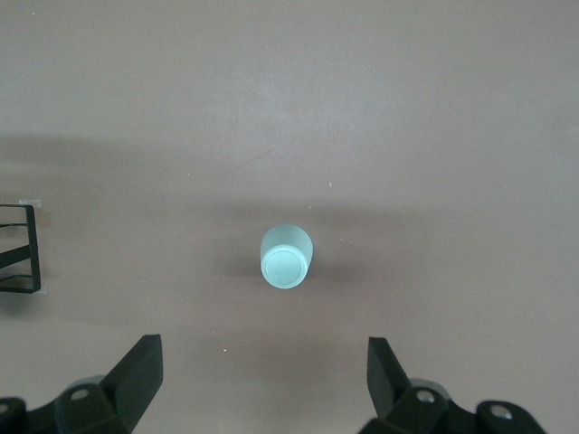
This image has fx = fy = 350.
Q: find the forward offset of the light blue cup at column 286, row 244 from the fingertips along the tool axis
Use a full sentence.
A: The gripper's remaining advance to be level with the light blue cup at column 286, row 244 is 26.5 cm.
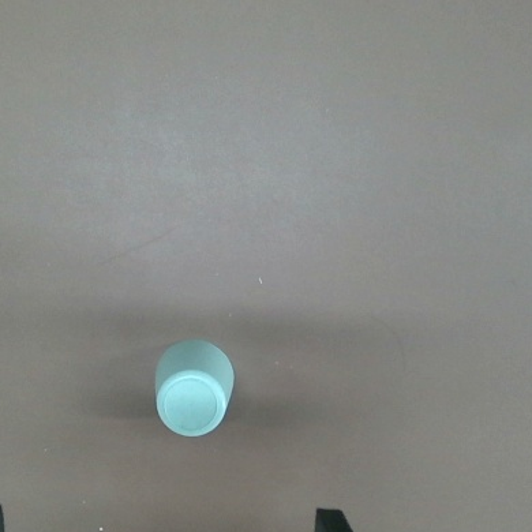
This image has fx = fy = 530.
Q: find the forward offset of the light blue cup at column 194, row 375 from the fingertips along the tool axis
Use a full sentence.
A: The gripper's remaining advance to be level with the light blue cup at column 194, row 375 is 25.9 cm.
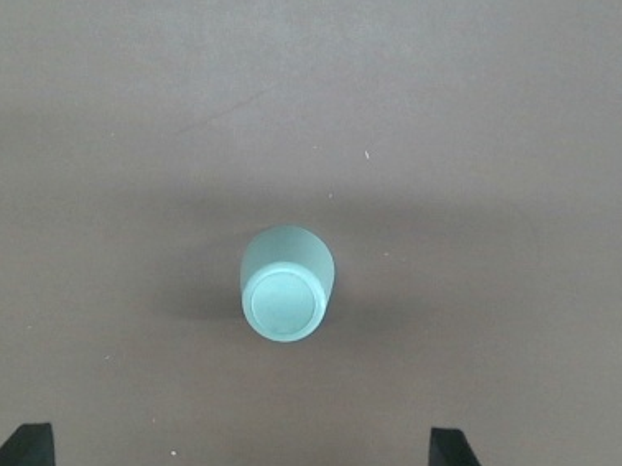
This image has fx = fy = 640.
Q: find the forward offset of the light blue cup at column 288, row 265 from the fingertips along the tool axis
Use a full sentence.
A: The gripper's remaining advance to be level with the light blue cup at column 288, row 265 is 26.5 cm.
